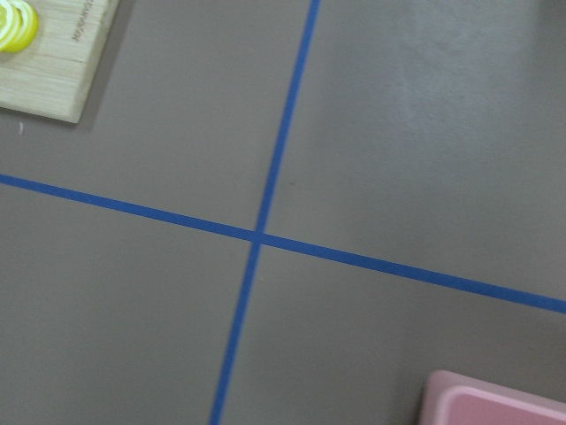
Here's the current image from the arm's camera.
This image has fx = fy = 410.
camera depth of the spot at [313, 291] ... 37.0 centimetres
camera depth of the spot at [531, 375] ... 32.3 centimetres
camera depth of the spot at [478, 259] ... 34.8 centimetres
